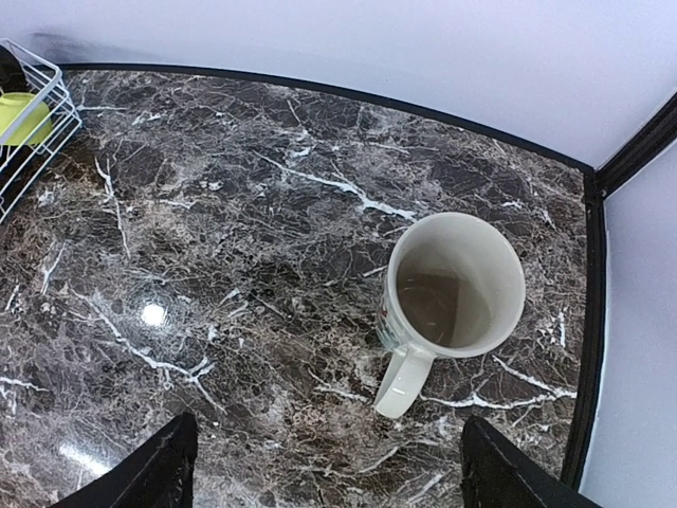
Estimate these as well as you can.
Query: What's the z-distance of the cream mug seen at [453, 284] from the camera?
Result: I'd estimate 12.1 in.
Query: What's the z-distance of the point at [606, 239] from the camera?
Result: I'd estimate 16.5 in.
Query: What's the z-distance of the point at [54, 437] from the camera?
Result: I'd estimate 11.3 in.
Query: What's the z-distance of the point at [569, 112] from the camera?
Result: I'd estimate 14.5 in.
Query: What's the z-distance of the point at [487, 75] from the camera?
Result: I'd estimate 14.6 in.
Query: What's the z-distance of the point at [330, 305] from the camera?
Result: I'd estimate 13.6 in.
